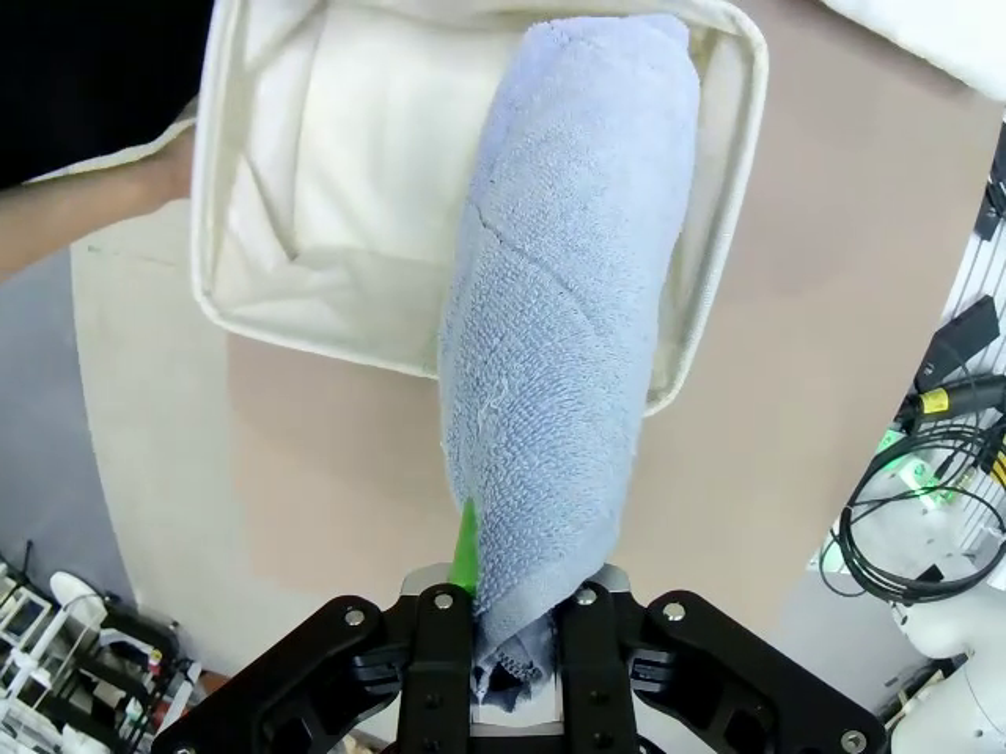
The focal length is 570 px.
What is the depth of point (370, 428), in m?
0.47
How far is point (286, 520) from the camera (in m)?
0.53
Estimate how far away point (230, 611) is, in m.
1.97
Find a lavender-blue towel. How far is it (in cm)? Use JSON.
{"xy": [566, 313], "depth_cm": 14.0}
